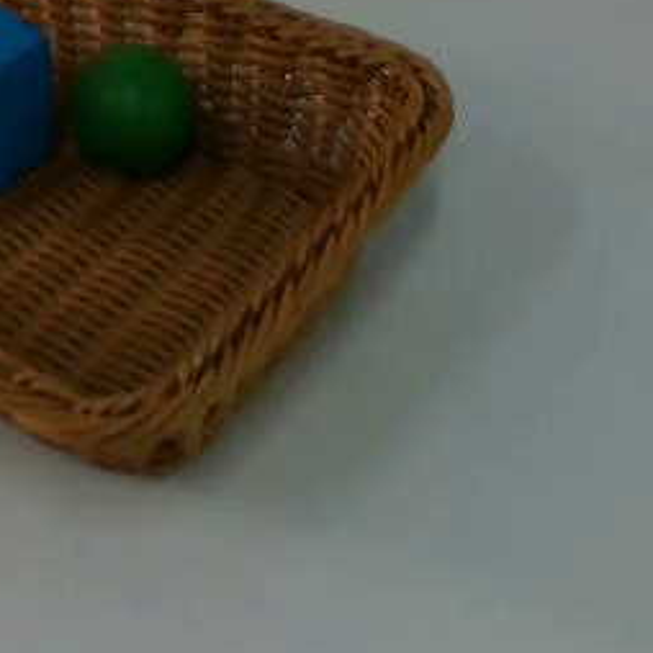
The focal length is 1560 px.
**Question:** How wide does the hand have to open to take the green ball (cm)? Return JSON.
**Answer:** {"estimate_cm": 4.3}

